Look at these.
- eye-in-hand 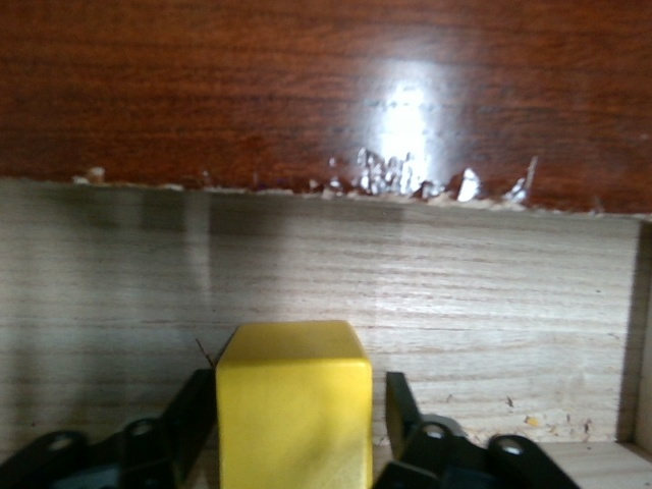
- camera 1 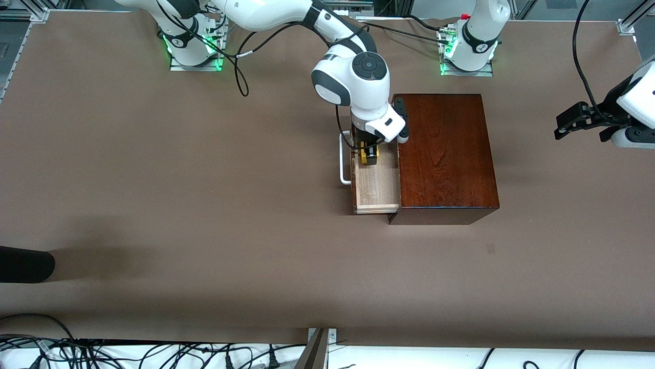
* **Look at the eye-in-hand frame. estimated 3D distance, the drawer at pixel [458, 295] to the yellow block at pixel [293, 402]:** 0.09 m.
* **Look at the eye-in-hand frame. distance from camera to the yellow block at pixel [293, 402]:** 0.12 m.
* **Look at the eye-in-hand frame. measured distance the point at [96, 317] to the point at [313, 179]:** 0.13 m.
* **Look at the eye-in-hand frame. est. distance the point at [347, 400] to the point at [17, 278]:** 0.14 m.
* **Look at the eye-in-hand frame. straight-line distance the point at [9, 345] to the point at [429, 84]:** 0.19 m.
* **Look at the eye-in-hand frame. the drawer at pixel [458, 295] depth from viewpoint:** 0.18 m.
